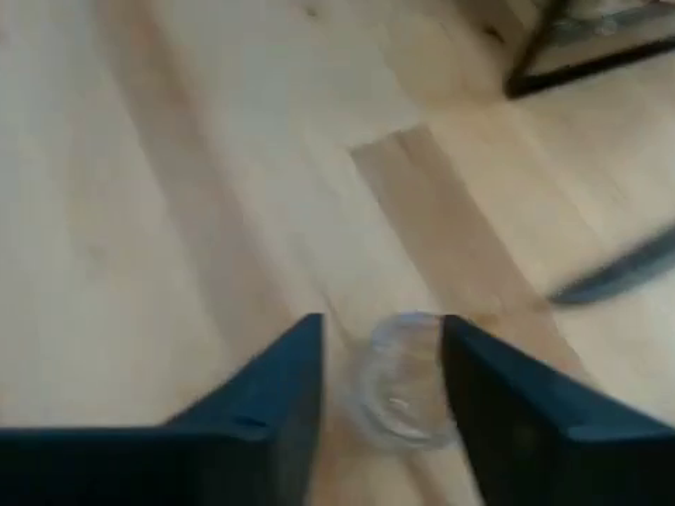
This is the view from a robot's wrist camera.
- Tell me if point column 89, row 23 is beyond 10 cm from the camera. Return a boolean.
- True
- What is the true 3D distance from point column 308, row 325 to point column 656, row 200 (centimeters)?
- 21.6 cm
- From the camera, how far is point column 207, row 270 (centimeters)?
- Depth: 19.7 cm.
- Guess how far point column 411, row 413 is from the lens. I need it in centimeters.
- Maybe 18.0 cm.
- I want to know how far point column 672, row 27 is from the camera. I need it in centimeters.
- 25.0 cm.
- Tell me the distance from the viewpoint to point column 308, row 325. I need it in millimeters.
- Looks like 97 mm.
